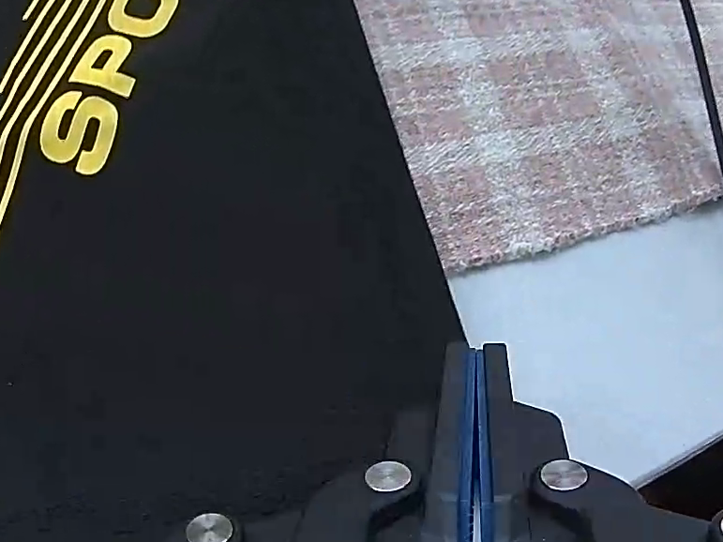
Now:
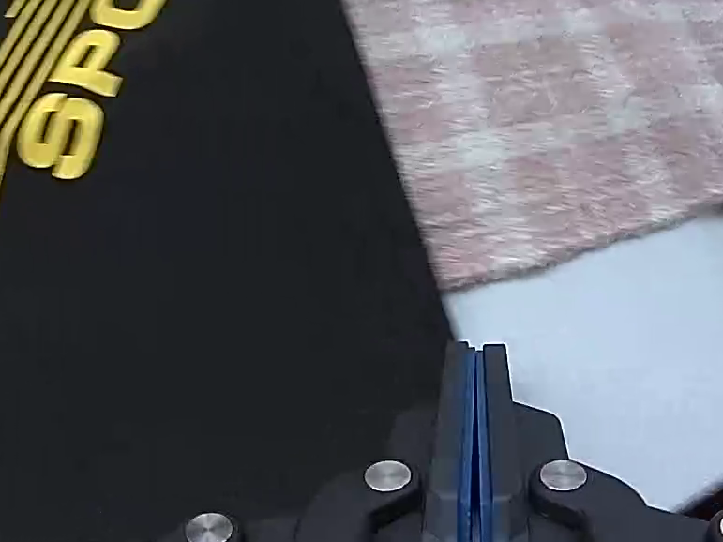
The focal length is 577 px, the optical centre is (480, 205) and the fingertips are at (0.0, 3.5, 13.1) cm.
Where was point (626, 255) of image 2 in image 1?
[621, 245]
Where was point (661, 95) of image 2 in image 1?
[651, 107]
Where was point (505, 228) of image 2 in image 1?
[518, 217]
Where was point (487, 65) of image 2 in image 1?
[500, 74]
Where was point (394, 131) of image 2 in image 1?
[421, 129]
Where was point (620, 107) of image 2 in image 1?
[615, 116]
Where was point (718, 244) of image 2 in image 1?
[698, 239]
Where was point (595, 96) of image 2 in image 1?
[595, 106]
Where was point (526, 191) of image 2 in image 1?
[535, 186]
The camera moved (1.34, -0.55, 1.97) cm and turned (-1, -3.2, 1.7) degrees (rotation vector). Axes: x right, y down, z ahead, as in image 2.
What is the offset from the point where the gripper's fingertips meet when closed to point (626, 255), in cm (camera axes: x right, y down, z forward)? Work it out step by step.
Match in image 1: (621, 245)
Lens distortion: small
Corrected for the turn = (621, 245) rotated by (1, 3.2, -1.7) degrees = (656, 231)
Parallax in x = 656 − 626 = 30 px
Pixels from centre = 656 − 480 = 176 px
Depth = (focal length × move right − pixels from centre × move ahead) ÷ parallax = (577 × 1.34 − 176 × 1.97) ÷ 30 = (773.18 − 346.72) ÷ 30 = 426.46 ÷ 30 = 14.2 cm
Right of the camera = (x − centre x) × depth ÷ focal length = (626 − 480) × 14.2 ÷ 577 = 3.6 cm
Down from the camera = (y − centre y) × depth ÷ focal length = (255 − 205) × 14.2 ÷ 577 = 1.2 cm
From the fingertips = (right, down, depth) − fingertips = (3.6, 1.2, 14.2) − (0.0, 3.5, 13.1) = (3.6, -2.3, 1.1) cm
Between the fingers? no
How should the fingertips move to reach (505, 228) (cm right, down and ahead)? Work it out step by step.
Match in image 1: (518, 217)
Lens distortion: small
Corrected for the turn = (518, 217) rotated by (1, 3.2, -1.7) degrees = (551, 205)
Parallax in x = 551 − 505 = 46 px
Pixels from centre = 551 − 480 = 71 px
Depth = (focal length × move right − pixels from centre × move ahead) ÷ parallax = (577 × 1.34 − 71 × 1.97) ÷ 46 = (773.18 − 139.87) ÷ 46 = 633.31 ÷ 46 = 13.8 cm
Right of the camera = (x − centre x) × depth ÷ focal length = (505 − 480) × 13.8 ÷ 577 = 0.6 cm
Down from the camera = (y − centre y) × depth ÷ focal length = (228 − 205) × 13.8 ÷ 577 = 0.6 cm
From the fingertips = (right, down, depth) − fingertips = (0.6, 0.6, 13.8) − (0.0, 3.5, 13.1) = (0.6, -2.9, 0.7) cm
Between the fingers? no
